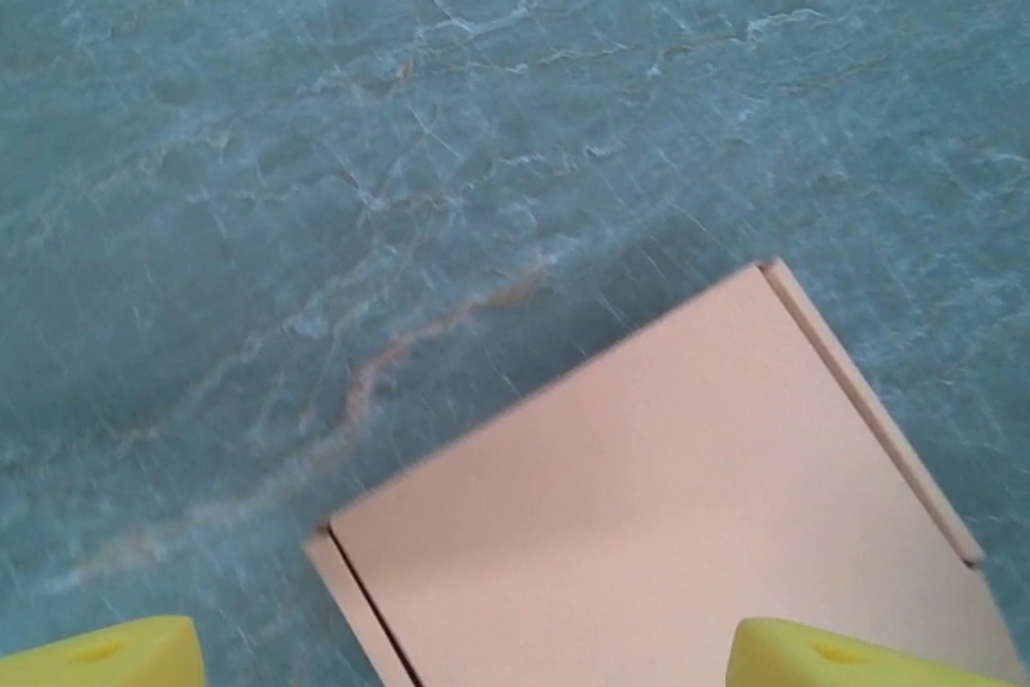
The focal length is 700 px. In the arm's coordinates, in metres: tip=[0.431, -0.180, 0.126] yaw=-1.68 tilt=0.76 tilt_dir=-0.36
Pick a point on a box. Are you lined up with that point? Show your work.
Box: at (544, 588)
Where the gripper would land if lowered straight down: (400, 624)
Offset right in the image ≈ 0.034 m
Offset up in the image ≈ 0.008 m
Image right, in the arm's axes = (cos(yaw), sin(yaw)) = (cos(-1.68), sin(-1.68)) = (-0.109, -0.994)
Image up, in the arm's axes = (-sin(yaw), cos(yaw)) = (0.994, -0.109)
Move = offset right × image right + offset up × image up = 0.034 × (-0.109, -0.994) + 0.008 × (0.994, -0.109) = (0.004, -0.035) m
Goal = tip + move = (0.431, -0.180) + (0.004, -0.035) = (0.435, -0.215) m
Distance to move = √(0.004² + (-0.035)²) = 0.035 m
Lined up (within 0.02 m)? 0.035 ≥ 0.02, so no
